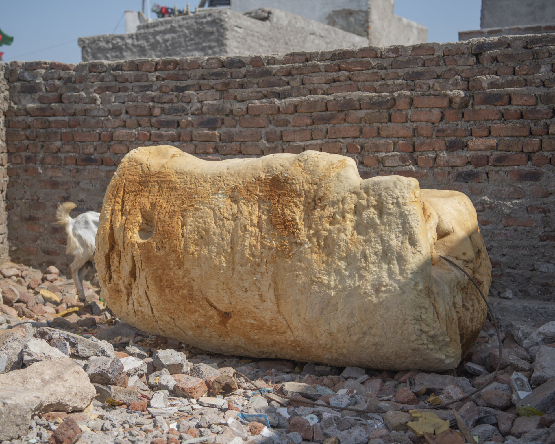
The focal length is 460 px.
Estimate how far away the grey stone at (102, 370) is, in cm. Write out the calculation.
Edges: (85, 369), (123, 369)
True size ≈ 18.7 cm
Apparent size = 123 - 85 = 38 px
Distance from the camera = focal length * true size / apparent size = 460 * 18.7 / 38 = 226.4 cm
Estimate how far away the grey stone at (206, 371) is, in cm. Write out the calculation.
Edges: (189, 372), (218, 370)
True size ≈ 15.1 cm
Apparent size = sqrt((218 - 189)^2 + (372 - 370)^2) = 29 px
Distance from the camera = focal length * true size / apparent size = 460 * 15.1 / 29 = 239.5 cm
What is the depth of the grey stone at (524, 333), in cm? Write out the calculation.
Edges: (533, 327), (519, 344)
True size ≈ 13.6 cm
Apparent size = sqrt((533 - 519)^2 + (344 - 327)^2) = 22 px
Distance from the camera = focal length * true size / apparent size = 460 * 13.6 / 22 = 284.4 cm
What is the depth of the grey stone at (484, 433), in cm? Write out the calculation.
Edges: (470, 432), (499, 432)
True size ≈ 11.7 cm
Apparent size = 499 - 470 = 29 px
Distance from the camera = focal length * true size / apparent size = 460 * 11.7 / 29 = 185.6 cm
